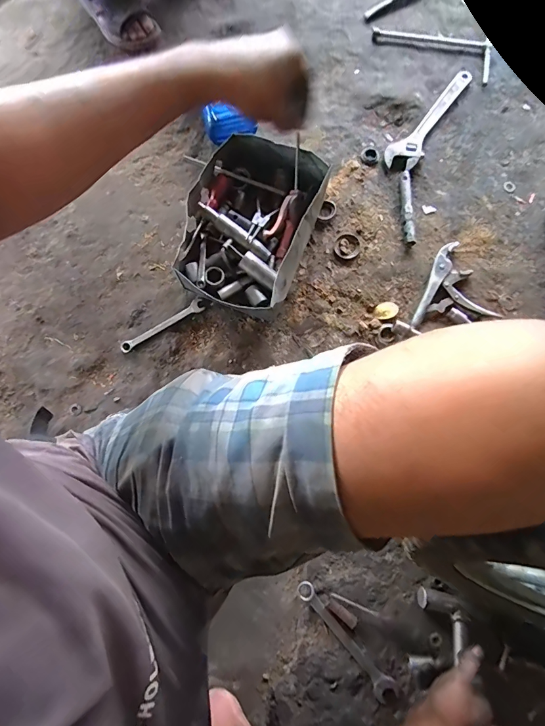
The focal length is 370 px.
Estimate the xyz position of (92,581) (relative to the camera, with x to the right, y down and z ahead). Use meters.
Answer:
(-0.091, 0.111, 0.187)

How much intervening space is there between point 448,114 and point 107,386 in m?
0.93

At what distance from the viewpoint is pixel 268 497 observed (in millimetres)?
234

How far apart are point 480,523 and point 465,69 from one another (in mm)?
1026

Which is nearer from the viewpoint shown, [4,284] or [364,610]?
[364,610]

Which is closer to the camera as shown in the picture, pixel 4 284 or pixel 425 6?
pixel 4 284

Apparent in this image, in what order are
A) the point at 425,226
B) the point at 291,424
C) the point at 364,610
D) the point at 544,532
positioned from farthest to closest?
the point at 425,226
the point at 364,610
the point at 544,532
the point at 291,424

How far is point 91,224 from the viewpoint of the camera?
0.79m

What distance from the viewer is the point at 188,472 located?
0.27m

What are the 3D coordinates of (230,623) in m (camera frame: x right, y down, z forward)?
(-0.076, 0.468, 0.662)

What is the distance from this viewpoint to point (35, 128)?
0.30m

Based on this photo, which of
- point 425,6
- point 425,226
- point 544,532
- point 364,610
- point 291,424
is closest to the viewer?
point 291,424

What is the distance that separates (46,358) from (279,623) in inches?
26.32

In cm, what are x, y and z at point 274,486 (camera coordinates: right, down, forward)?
(0.1, 7.7, 23.0)

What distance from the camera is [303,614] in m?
0.65

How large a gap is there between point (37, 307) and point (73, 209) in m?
0.23

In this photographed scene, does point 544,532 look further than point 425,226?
No

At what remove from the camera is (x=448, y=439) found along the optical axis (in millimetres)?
176

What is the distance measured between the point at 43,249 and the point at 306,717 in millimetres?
1010

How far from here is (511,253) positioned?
754mm

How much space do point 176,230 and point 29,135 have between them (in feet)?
1.59

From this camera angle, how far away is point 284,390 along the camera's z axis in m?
0.24

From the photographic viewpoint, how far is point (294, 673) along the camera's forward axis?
632 mm
